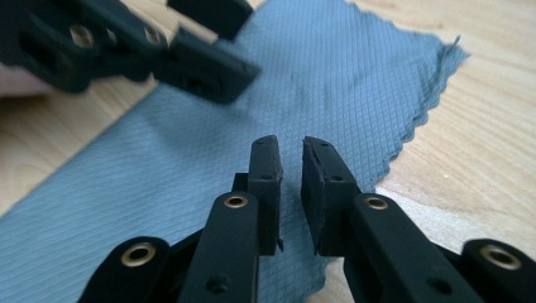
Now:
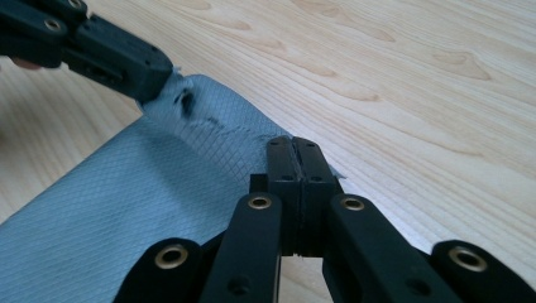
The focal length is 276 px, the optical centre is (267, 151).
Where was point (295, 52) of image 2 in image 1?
out of view
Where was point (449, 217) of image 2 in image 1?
out of view
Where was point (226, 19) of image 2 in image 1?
out of view
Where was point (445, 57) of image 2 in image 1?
out of view
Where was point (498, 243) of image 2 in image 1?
out of view
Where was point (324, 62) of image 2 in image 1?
out of view
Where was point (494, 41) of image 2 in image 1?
out of view
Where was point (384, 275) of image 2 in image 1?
on the gripper
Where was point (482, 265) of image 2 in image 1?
on the gripper
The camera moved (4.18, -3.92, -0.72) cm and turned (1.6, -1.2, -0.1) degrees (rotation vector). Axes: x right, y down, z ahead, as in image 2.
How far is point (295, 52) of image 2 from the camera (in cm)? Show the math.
In image 1: out of view, so can't triangulate
Depth by eye ≈ 20.5 cm
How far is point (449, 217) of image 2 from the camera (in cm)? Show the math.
In image 1: out of view, so can't triangulate
Depth by eye ≈ 13.5 cm
